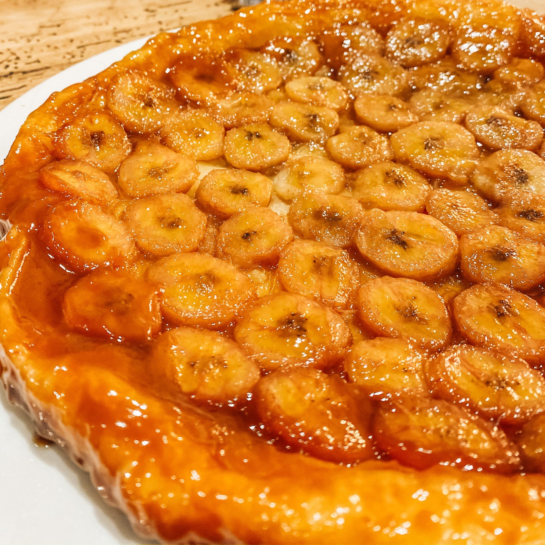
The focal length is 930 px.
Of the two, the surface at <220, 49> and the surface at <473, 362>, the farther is the surface at <220, 49>.
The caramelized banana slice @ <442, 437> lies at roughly 23.4 cm from the camera.
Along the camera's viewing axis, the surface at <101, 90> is 31.3 cm out.
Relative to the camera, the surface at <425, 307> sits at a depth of 25.9 cm.
